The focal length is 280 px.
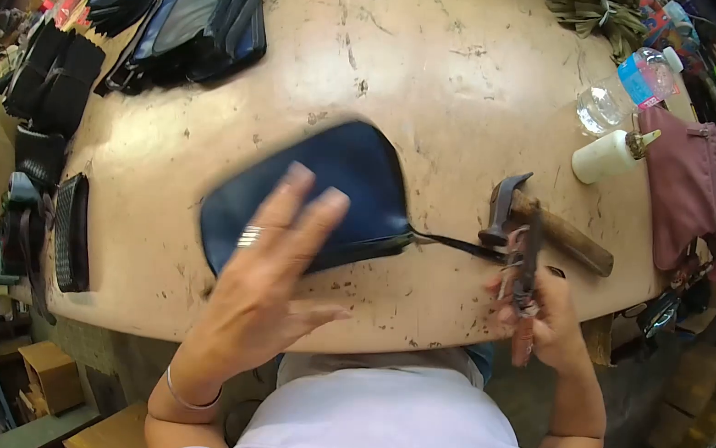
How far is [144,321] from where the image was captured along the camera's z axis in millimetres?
279

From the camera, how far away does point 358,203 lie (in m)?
0.220

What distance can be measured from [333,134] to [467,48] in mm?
243

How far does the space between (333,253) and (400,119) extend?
0.551 feet

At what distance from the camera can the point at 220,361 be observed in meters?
0.153

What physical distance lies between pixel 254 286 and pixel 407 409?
0.161 meters

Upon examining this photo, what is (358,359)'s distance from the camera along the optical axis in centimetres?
30.7

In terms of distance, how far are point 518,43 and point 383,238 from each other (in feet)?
1.185

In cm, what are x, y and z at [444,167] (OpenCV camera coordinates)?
(9.3, -6.1, 28.9)

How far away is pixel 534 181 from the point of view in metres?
0.283

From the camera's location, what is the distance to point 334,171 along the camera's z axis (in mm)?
224

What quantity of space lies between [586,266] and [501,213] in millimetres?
151

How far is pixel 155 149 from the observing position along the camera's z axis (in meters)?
0.304

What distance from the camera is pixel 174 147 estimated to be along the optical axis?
0.993 ft

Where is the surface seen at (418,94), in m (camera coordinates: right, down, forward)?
(0.071, -0.151, 0.297)

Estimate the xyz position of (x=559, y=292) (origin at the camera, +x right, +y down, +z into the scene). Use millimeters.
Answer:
(156, 49, 171)

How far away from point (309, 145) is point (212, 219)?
0.137 meters

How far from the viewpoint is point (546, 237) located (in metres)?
0.262
